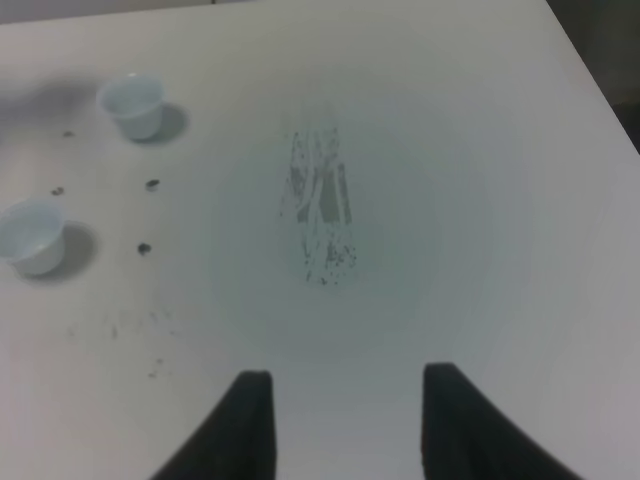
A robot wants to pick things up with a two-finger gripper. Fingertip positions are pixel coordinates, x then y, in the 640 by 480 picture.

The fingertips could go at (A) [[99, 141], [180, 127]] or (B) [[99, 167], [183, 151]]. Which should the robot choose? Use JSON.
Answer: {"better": "A", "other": "misses"}

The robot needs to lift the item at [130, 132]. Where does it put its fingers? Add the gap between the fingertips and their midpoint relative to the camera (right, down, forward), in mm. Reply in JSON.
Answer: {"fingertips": [[93, 132], [182, 109]], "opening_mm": 77, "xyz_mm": [-155, -107, 525]}

